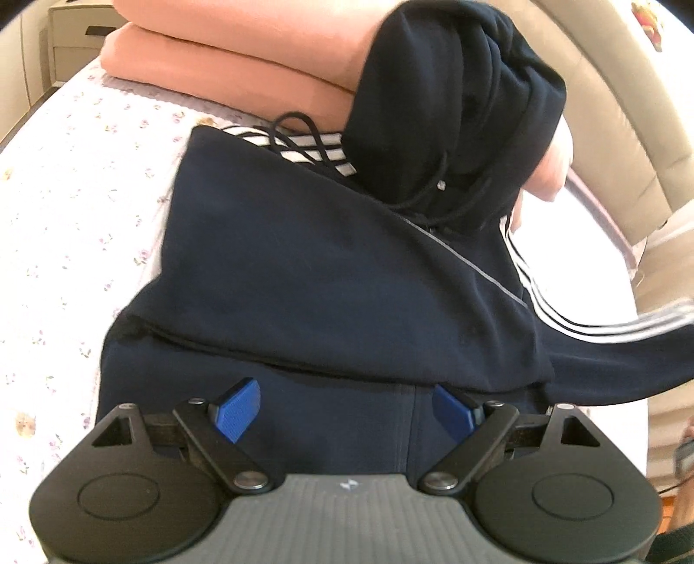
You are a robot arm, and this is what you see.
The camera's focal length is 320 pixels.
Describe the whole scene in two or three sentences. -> A dark navy hooded garment with white stripes on its sleeve lies partly folded on a bed with a white, floral-patterned sheet. Folded peach-colored bedding sits behind it, next to a beige padded headboard. A black and gray gripper with blue pads on its fingers reaches in from the bottom of the picture.
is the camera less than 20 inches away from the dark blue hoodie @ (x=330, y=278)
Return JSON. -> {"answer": true}
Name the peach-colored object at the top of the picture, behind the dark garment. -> It is a piece of soft, folded bedding.
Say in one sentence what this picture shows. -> The picture shows a two-fingered gripper in front of a dark hoodie spread out on a bed.
